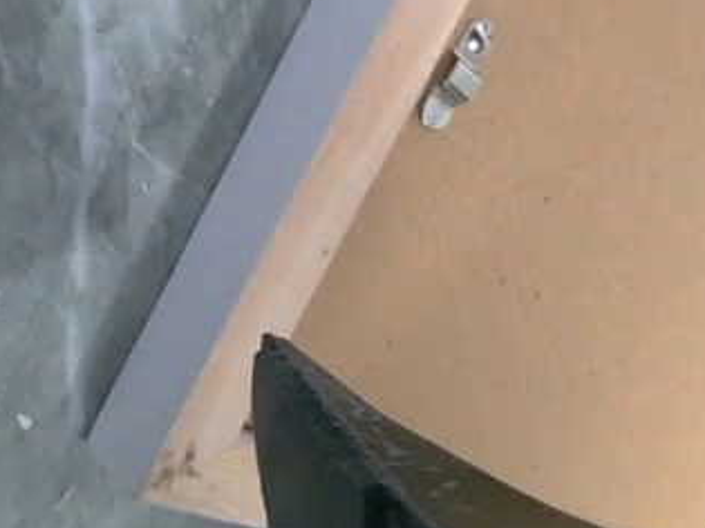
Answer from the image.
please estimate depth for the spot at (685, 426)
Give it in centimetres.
approximately 29.4 cm
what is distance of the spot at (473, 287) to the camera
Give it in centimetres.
approximately 22.1 cm
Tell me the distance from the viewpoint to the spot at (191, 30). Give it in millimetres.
approximately 165 mm
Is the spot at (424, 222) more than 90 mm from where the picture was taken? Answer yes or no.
yes
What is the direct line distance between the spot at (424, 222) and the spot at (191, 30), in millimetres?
approximately 65 mm
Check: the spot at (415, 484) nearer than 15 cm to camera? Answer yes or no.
yes
